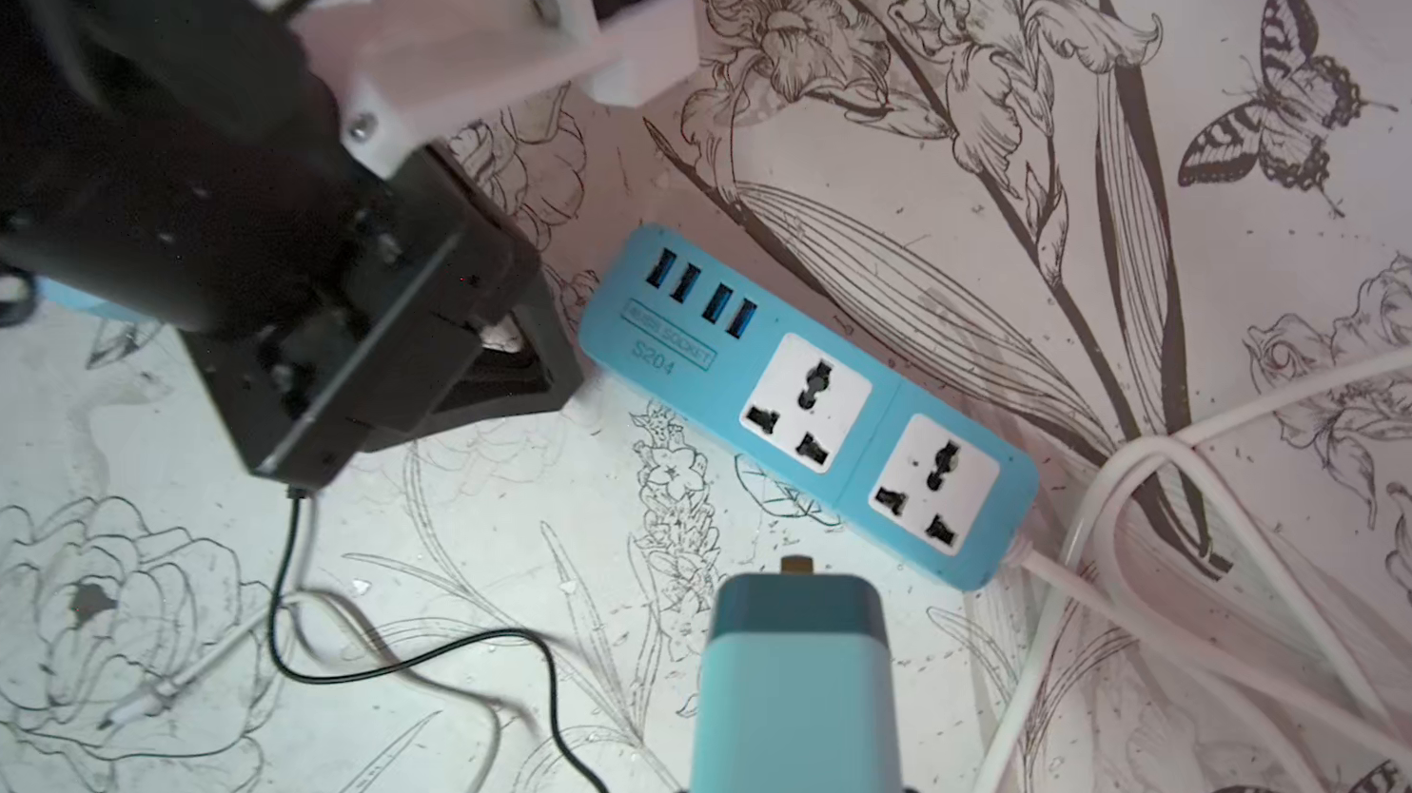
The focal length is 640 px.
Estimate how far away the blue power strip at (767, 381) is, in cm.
20.7
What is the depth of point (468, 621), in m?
0.23
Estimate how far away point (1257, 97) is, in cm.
25.7
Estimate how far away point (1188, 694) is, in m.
0.24
